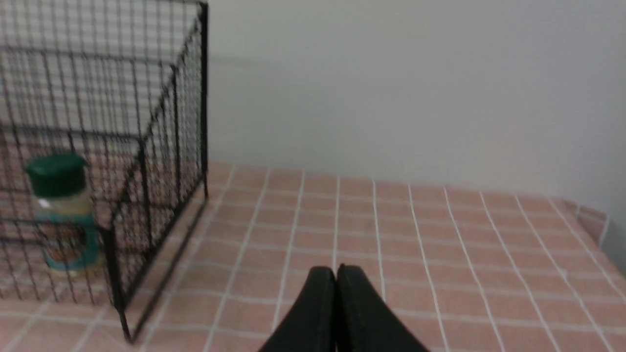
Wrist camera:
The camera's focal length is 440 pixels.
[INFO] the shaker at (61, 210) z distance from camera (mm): 316
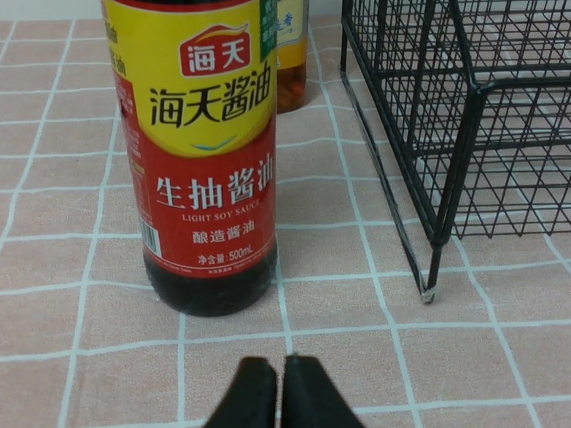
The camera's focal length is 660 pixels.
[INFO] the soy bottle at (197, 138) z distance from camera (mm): 232
